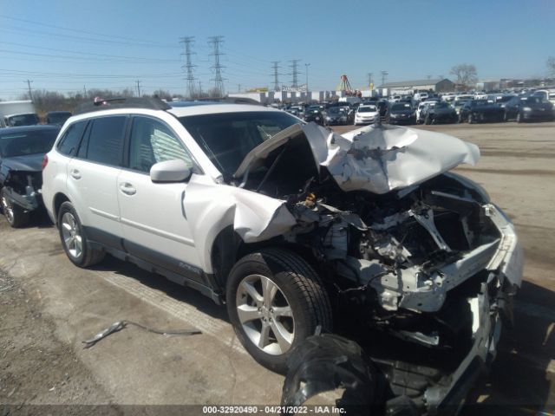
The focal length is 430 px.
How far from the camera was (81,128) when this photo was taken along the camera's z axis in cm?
508

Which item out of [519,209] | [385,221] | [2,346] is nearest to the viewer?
[385,221]

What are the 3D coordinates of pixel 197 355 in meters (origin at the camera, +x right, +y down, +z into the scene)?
(-0.62, 1.15, 3.36)

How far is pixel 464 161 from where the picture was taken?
10.3 ft

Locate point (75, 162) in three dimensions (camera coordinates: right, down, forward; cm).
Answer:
(-229, -52, 490)

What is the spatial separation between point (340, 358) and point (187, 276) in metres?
1.74

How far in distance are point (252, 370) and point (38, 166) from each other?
20.8 feet

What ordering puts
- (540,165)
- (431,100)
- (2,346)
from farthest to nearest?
(431,100), (540,165), (2,346)

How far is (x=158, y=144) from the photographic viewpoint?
3.90 metres

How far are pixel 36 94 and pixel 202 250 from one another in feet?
237

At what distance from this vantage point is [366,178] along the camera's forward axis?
9.86 ft

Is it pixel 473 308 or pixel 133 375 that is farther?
pixel 133 375

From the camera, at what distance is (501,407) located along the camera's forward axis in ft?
8.66

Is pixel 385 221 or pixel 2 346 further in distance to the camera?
pixel 2 346

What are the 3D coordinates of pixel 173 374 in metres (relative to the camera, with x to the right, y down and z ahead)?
(-0.76, 1.22, 3.15)

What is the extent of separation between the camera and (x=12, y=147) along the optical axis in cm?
865

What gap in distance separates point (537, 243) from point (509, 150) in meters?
9.80

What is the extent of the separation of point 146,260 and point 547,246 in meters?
4.60

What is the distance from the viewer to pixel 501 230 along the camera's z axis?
3229 millimetres

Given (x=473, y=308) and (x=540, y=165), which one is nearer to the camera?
(x=473, y=308)

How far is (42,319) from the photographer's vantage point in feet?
13.6

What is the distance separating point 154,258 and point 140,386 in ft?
3.91

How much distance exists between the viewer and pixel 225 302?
3.46 metres
